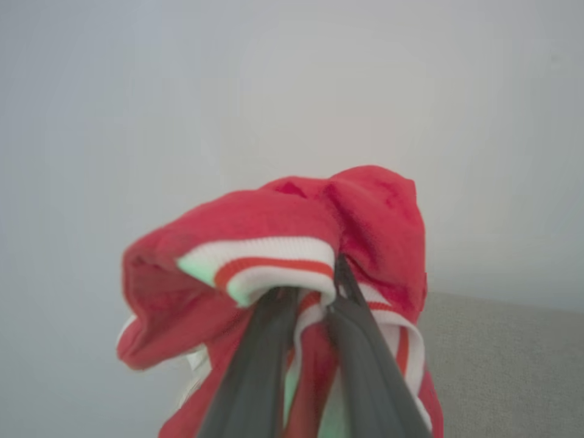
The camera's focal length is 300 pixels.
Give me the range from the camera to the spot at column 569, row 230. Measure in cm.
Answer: 42.8 centimetres.
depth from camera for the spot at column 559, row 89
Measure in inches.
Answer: 13.2 inches.
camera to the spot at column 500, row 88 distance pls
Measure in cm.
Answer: 36.5 centimetres.
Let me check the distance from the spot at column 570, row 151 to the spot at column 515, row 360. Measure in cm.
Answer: 29.2 centimetres.
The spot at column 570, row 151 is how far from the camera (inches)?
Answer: 14.3 inches.
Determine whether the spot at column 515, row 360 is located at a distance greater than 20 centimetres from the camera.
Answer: Yes.
